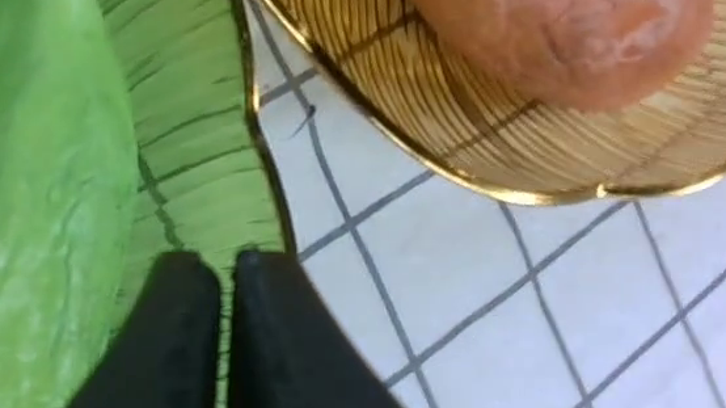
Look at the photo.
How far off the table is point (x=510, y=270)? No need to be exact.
0 centimeters
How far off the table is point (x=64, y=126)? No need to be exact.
5 centimeters
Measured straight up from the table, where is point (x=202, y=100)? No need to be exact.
3 centimeters
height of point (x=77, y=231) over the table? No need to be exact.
5 centimeters
